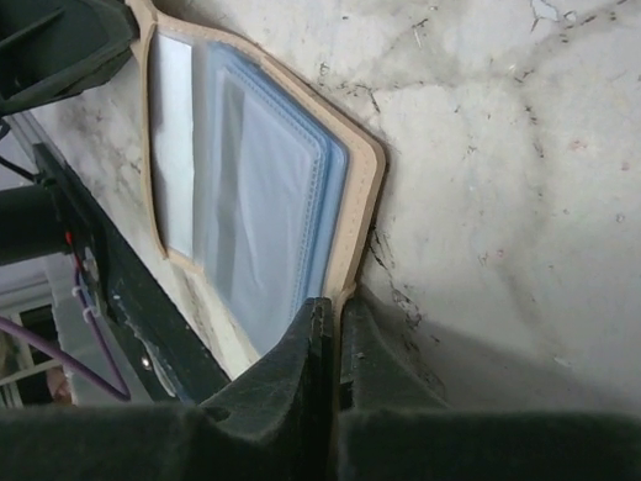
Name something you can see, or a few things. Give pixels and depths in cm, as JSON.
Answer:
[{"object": "credit cards", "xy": [255, 209], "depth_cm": 17.2}]

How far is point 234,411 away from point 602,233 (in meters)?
0.064

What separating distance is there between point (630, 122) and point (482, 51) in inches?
1.20

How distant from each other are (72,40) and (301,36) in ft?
0.444

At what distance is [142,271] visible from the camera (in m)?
0.350

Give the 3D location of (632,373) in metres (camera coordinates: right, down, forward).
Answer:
(0.053, 0.023, 0.087)

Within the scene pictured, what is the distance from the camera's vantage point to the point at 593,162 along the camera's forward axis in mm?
83

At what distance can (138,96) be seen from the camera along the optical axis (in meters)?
0.264

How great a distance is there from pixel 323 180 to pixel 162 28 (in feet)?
0.351

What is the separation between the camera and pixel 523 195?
9.6 centimetres

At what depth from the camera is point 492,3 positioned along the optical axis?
0.092m

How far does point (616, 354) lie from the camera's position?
8.8 centimetres

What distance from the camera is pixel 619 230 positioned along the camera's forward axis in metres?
0.083

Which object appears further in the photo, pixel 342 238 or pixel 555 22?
pixel 342 238

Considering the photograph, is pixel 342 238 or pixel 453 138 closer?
pixel 453 138

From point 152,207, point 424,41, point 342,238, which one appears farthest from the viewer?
point 152,207

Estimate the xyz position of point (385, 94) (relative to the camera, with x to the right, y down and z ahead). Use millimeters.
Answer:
(15, -33, 121)

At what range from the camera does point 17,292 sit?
0.714 metres
